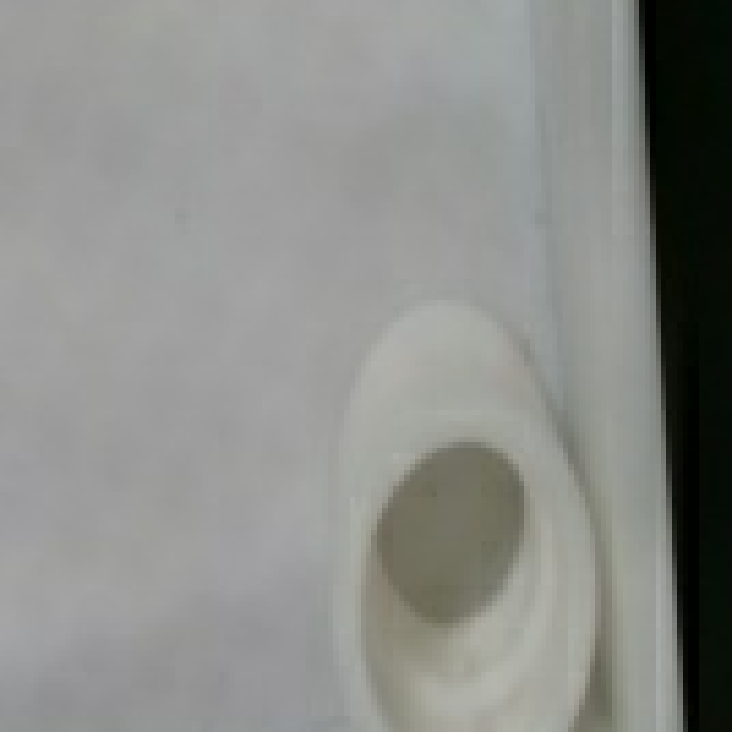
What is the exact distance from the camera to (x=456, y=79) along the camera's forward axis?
12.4 cm

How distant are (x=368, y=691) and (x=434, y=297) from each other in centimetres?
3.6

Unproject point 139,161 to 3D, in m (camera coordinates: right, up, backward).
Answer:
(-0.033, 0.017, -0.124)

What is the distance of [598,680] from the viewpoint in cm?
11.9

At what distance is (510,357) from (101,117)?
6.1 cm

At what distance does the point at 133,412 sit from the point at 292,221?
0.029 m

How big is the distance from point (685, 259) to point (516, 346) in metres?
0.027

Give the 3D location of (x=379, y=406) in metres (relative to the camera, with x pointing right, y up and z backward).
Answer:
(0.002, -0.003, -0.115)

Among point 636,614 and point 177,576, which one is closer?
point 636,614

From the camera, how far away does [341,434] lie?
0.427ft

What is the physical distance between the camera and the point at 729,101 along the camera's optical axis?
0.417 feet

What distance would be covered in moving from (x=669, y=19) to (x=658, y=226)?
0.054ft

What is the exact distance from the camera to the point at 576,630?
10.8 centimetres

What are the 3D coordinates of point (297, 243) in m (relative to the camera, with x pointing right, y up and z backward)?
(-0.010, 0.010, -0.127)

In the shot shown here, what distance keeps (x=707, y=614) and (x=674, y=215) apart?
0.037m

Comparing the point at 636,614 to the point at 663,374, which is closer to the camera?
the point at 636,614

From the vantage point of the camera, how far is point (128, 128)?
12.4 centimetres

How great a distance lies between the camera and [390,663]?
118 millimetres

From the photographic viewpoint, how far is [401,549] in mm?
130

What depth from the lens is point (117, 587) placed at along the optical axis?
13.4 cm
